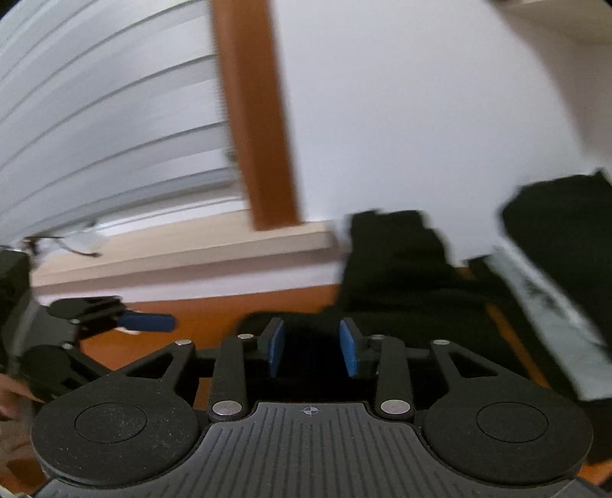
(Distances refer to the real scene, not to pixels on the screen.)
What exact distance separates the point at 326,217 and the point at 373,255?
0.410ft

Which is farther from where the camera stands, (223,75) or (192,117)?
(192,117)

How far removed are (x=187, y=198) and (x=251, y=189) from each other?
0.183 metres

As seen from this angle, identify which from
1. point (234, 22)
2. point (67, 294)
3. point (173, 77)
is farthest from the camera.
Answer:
point (67, 294)

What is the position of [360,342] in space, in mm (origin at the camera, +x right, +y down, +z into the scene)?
(17, 30, 96)

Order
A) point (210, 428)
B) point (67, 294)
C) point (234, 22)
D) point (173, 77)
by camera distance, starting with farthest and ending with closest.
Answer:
point (67, 294), point (173, 77), point (234, 22), point (210, 428)

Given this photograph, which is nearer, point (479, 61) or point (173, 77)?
point (479, 61)

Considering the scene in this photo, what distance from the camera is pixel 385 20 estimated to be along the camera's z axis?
0.283m

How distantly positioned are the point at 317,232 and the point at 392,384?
1.089 feet

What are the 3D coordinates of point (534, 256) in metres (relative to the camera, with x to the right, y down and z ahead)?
(0.335, 0.000, 0.337)

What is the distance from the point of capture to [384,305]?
311 mm

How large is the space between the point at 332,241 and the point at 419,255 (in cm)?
16.2

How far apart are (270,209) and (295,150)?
9.0 centimetres

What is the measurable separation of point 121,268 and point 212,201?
8.10 inches

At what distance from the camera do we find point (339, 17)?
283 mm

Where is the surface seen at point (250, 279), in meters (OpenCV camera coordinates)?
(-0.102, 0.037, 0.465)

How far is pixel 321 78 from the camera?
0.327 meters

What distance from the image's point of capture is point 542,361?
9.97 inches

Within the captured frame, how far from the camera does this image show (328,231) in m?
0.392

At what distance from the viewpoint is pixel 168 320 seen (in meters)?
0.248

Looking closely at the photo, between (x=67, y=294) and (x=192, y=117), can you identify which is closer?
(x=192, y=117)

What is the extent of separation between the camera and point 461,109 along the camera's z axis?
342 millimetres

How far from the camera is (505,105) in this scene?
1.091 feet
